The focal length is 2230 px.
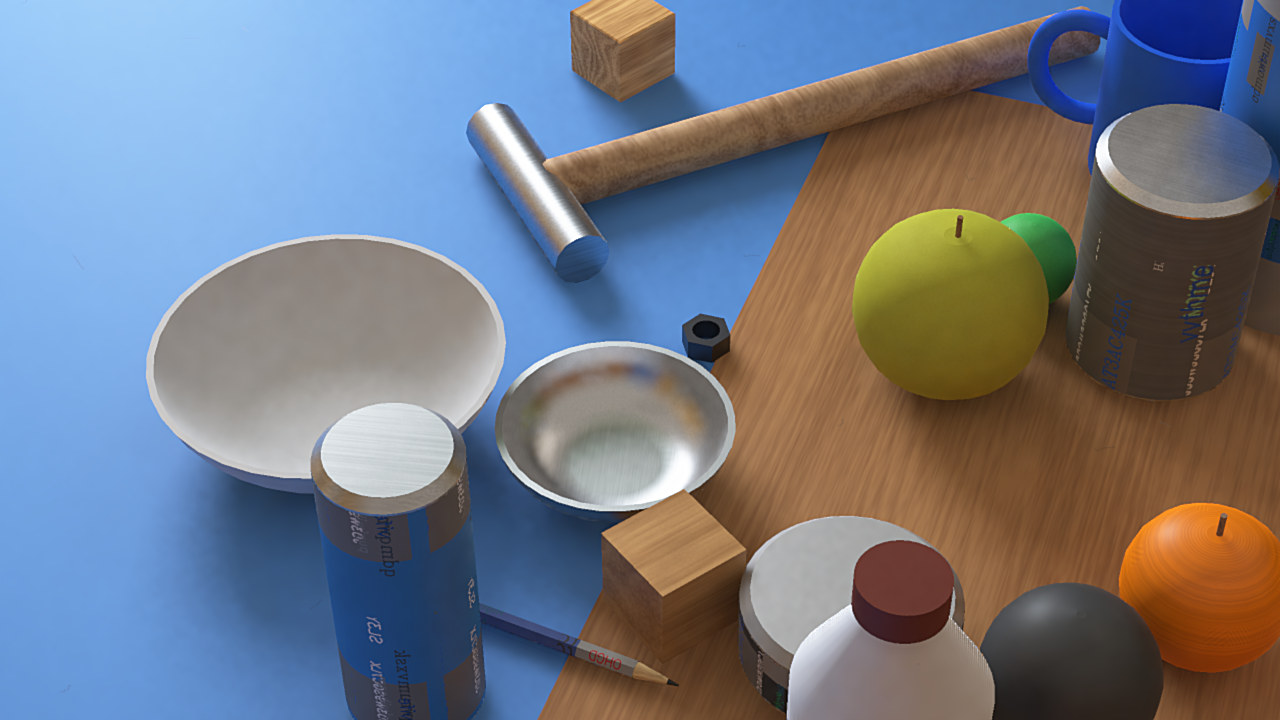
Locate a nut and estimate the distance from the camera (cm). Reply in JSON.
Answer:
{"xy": [708, 330], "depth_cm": 99.0}

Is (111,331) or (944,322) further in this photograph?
(111,331)

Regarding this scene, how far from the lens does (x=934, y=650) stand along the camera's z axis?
0.673 metres

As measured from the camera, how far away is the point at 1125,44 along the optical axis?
3.316 ft

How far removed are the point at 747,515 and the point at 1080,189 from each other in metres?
0.269

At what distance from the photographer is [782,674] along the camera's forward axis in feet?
2.690

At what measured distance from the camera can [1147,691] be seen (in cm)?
78.6

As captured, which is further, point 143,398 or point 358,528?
point 143,398

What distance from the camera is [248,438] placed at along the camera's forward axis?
0.943 metres

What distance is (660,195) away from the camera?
1.067m

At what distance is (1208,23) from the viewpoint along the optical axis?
3.469 feet

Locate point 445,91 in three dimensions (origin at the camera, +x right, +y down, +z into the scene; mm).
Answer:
(-99, -136, 1129)

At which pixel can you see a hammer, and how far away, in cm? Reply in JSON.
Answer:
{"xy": [728, 135], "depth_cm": 106.7}

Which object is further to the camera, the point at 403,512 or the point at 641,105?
the point at 641,105

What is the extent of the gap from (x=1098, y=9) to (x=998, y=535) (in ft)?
1.272

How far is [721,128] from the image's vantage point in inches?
41.98

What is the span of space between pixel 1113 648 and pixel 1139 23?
1.267ft

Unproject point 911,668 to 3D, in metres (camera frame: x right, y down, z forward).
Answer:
(0.082, 0.093, 0.671)

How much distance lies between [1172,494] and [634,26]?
1.193 ft
